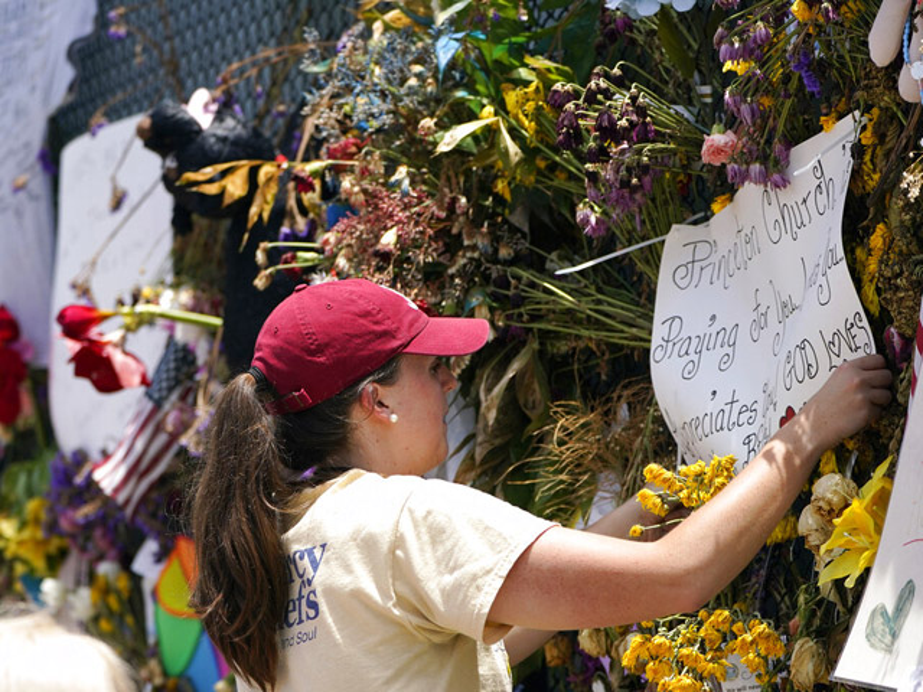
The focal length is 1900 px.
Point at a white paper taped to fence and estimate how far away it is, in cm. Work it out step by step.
Location: (757, 307)
Edges: (688, 460), (841, 120)
Size in the image = √((841 − 688)² + (460 − 120)²) = 373 px
True size ≈ 41.2 cm
Distance = focal length × true size / size in the image = 1900 × 41.2 / 373 = 209.9 cm
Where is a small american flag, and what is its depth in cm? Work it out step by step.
Location: (149, 431)
Edges: (117, 502), (188, 346)
Size in the image = √((188 − 117)² + (502 − 346)²) = 171 px
True size ≈ 29.8 cm
Distance = focal length × true size / size in the image = 1900 × 29.8 / 171 = 331.1 cm
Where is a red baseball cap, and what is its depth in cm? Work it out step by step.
Location: (349, 339)
Edges: (254, 356), (485, 322)
Size in the image = √((485 − 254)² + (356 − 322)²) = 233 px
True size ≈ 25.2 cm
Distance = focal length × true size / size in the image = 1900 × 25.2 / 233 = 205.5 cm
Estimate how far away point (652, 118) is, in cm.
215.6
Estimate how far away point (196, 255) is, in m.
3.29
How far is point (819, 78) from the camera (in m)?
1.98
